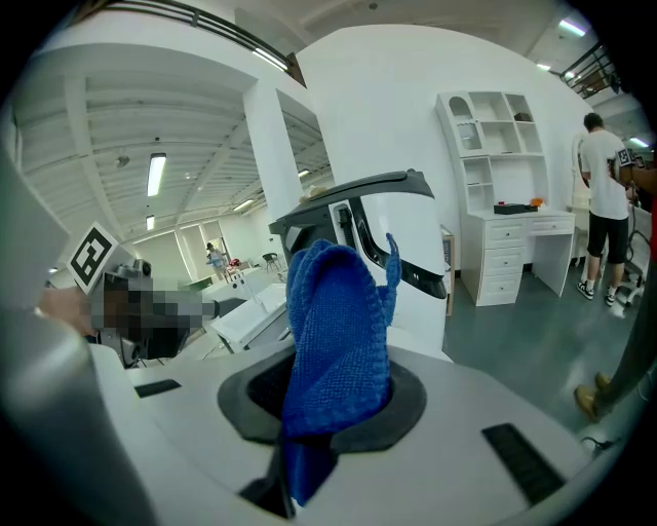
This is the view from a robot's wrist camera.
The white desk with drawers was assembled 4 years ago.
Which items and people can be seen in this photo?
A cloth, a white desk with shelves, several people, a square marker and a white and black machine are in view.
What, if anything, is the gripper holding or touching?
A blue cloth
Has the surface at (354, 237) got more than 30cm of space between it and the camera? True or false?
True.
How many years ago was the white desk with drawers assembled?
4 years ago
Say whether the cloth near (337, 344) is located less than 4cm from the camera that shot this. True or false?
False.
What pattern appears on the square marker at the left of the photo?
A black and white geometric pattern
